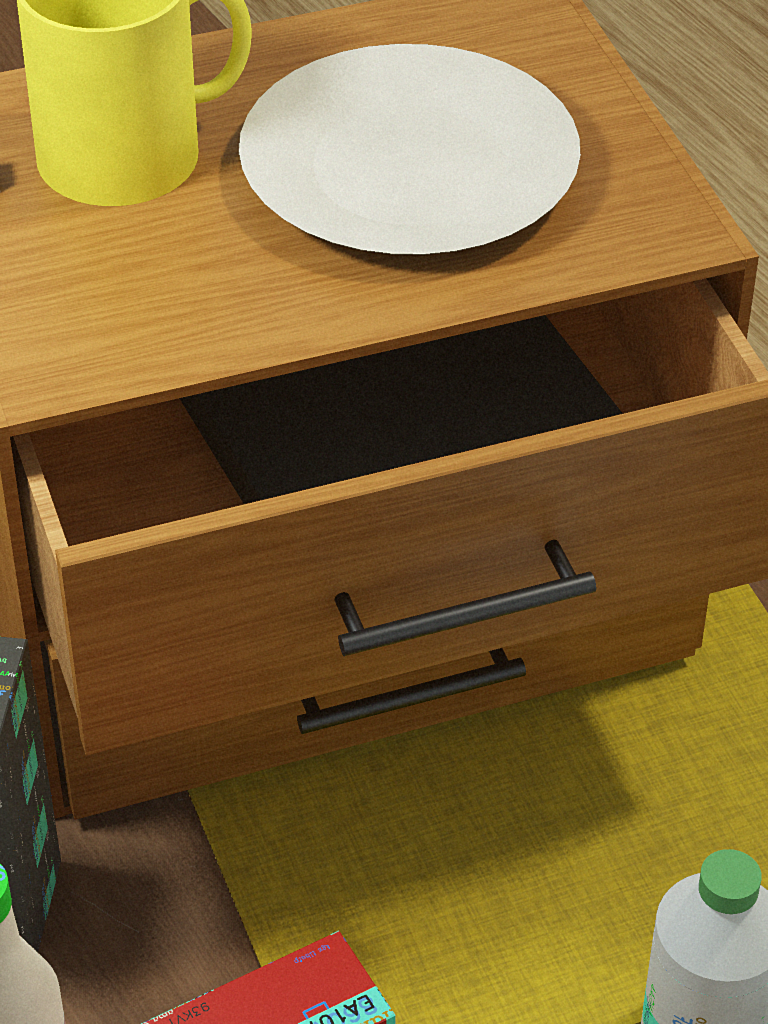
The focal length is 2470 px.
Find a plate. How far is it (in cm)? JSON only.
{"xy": [409, 148], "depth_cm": 134.7}
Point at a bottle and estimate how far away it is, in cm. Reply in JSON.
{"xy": [711, 947], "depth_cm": 122.6}
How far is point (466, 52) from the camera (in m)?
1.386
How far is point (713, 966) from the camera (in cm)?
122.8
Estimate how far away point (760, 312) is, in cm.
293.6
